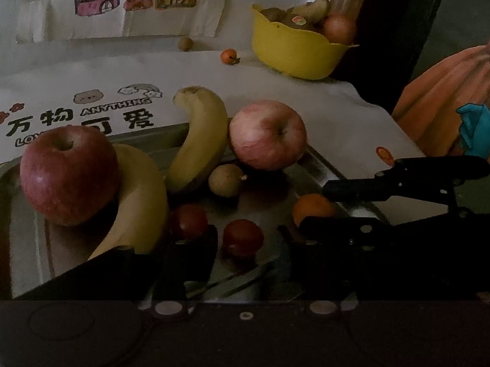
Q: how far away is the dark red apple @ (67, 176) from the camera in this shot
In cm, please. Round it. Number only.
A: 13
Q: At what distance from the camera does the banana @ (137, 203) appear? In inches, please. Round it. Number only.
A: 6
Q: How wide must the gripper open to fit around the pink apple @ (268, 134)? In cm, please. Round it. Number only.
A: 7
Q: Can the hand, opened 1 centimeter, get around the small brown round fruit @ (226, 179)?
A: No
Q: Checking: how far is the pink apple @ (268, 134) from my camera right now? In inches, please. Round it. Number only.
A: 8
